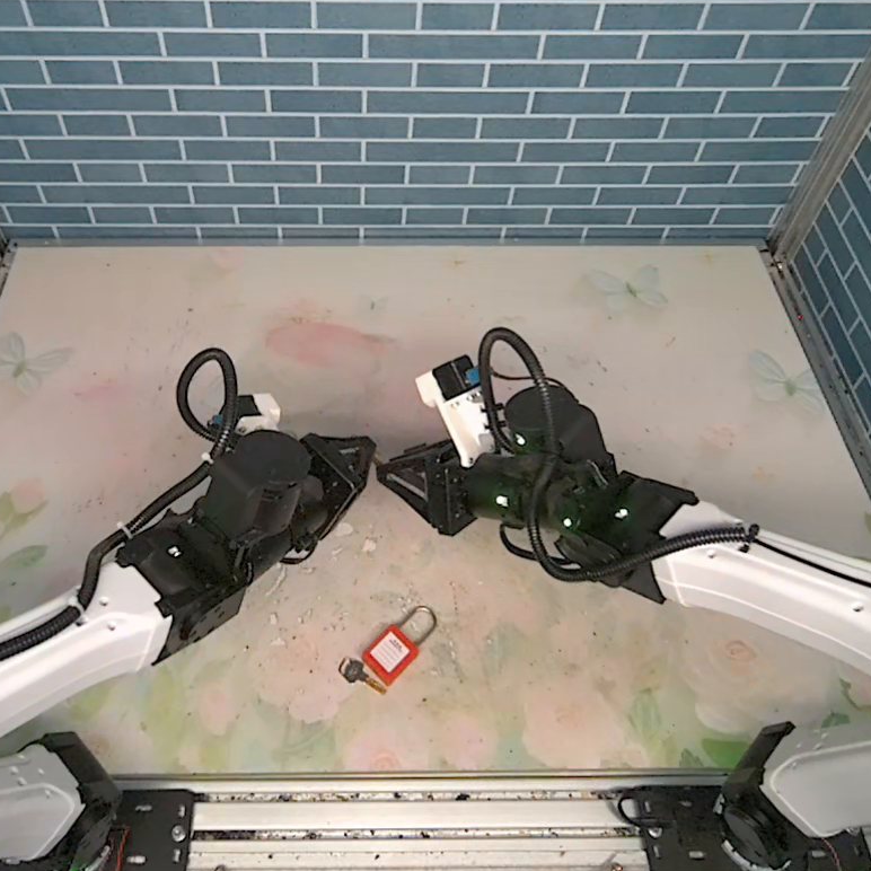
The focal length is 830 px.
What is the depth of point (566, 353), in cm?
111.6
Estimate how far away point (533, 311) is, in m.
1.164
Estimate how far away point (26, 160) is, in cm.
115.7
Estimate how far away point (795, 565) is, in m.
0.527
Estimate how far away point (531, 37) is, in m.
1.011
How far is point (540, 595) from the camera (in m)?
0.907
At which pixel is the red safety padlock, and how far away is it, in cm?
(388, 658), 83.8 cm
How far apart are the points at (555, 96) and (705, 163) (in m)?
0.260
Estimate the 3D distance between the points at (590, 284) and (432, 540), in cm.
47.2
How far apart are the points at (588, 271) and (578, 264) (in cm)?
2.0
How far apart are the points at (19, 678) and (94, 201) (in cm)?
84.9
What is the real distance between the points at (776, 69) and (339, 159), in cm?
57.5
